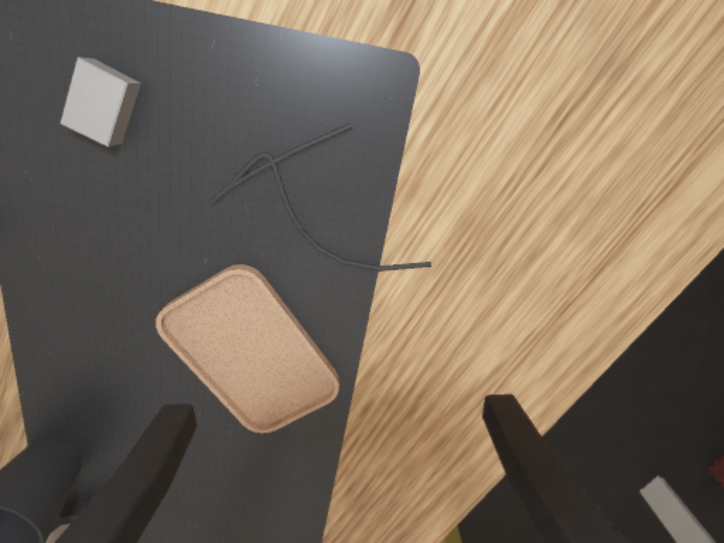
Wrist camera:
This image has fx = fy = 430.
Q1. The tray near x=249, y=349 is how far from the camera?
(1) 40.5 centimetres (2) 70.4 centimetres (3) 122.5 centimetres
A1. (1) 40.5 centimetres

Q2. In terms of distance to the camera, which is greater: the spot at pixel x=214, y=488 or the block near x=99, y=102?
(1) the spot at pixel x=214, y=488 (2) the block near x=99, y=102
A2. (1) the spot at pixel x=214, y=488

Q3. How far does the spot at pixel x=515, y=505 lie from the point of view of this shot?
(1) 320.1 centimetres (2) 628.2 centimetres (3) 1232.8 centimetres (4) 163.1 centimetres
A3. (4) 163.1 centimetres

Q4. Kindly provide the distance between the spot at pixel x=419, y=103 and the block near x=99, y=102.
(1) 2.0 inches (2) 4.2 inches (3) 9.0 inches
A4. (3) 9.0 inches

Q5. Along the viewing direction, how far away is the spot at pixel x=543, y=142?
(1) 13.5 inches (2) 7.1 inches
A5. (1) 13.5 inches

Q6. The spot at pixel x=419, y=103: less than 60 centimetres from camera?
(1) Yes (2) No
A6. (1) Yes

